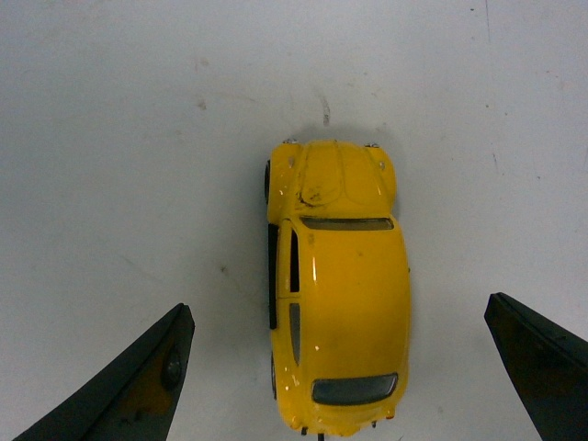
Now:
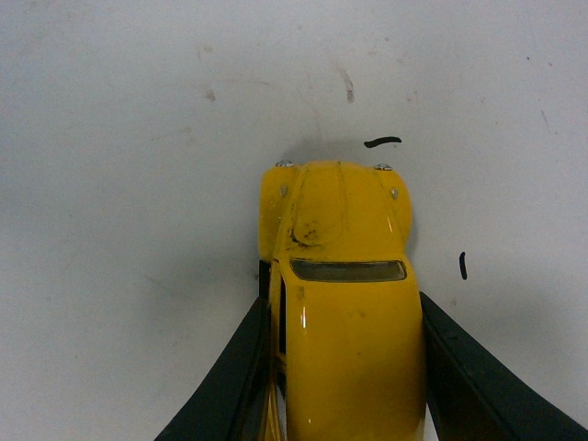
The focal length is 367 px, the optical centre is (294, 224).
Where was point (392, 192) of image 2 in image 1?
moved
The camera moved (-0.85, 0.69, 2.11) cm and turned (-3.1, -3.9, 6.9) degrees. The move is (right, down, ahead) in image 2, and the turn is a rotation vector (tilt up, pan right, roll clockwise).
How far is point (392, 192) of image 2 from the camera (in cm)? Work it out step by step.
Match in image 1: it moved, so can't triangulate
Estimated depth ≈ 10.3 cm
